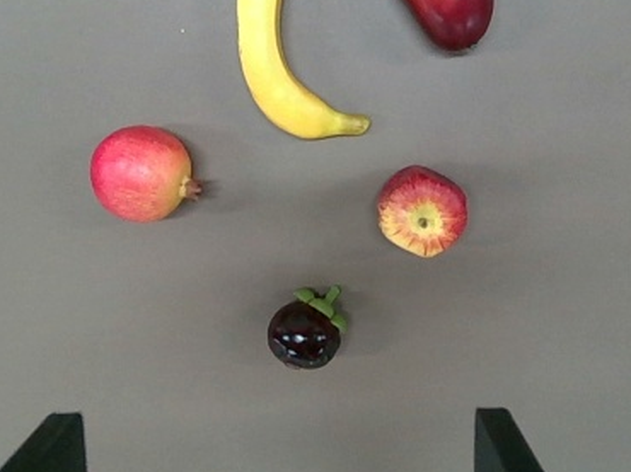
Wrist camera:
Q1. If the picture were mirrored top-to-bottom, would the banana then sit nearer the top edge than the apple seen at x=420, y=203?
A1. no

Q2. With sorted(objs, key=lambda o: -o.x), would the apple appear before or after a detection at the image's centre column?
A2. before

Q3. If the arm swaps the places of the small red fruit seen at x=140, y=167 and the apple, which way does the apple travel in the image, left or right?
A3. left

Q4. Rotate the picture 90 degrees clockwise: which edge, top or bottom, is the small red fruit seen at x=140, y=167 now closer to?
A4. top

